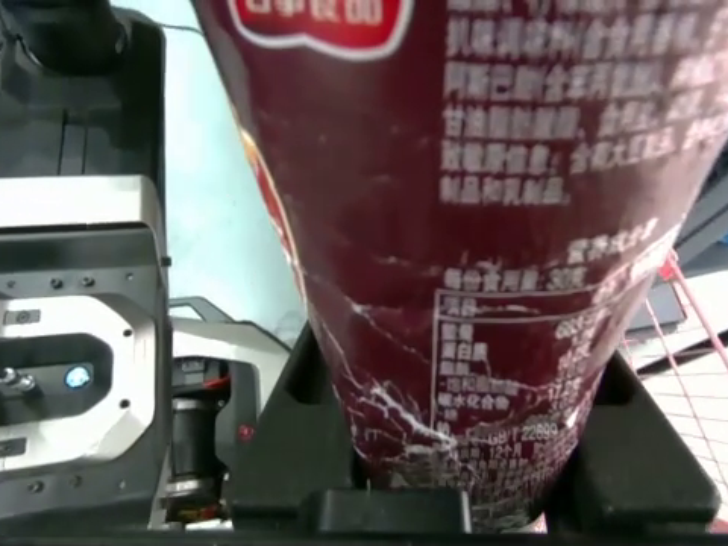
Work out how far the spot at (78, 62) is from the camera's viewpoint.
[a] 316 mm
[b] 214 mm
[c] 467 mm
c

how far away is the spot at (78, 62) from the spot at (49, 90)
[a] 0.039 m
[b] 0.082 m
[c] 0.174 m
a

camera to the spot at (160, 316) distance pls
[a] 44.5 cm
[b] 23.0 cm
a

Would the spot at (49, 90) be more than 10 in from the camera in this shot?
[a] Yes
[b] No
a

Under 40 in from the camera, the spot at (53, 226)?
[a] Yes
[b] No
a

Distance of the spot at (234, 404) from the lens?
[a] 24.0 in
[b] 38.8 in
b

